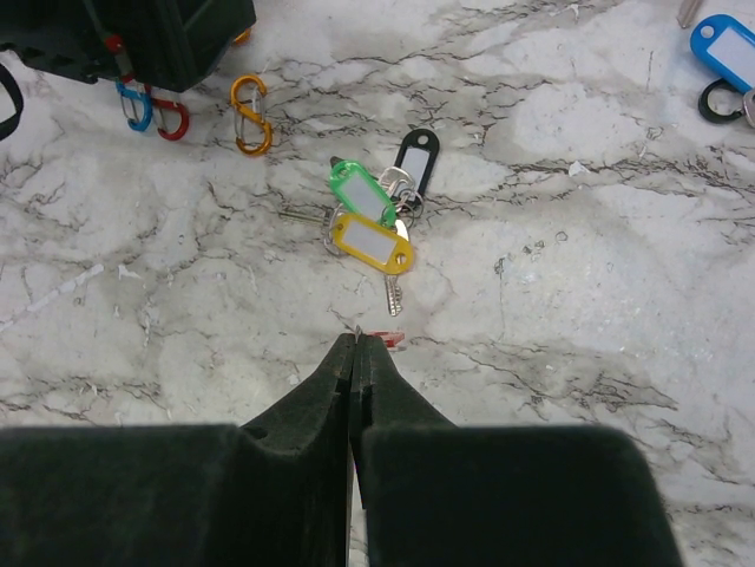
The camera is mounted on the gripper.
**If the robot pushed the blue tag seen at (722, 41) sideways toward the green tag seen at (355, 188), would it push to the left or right, as seen by the camera?**
left

**If you flipped this picture across its vertical axis, on which side of the blue tag seen at (722, 41) would the green tag seen at (355, 188) be: left or right?**
right

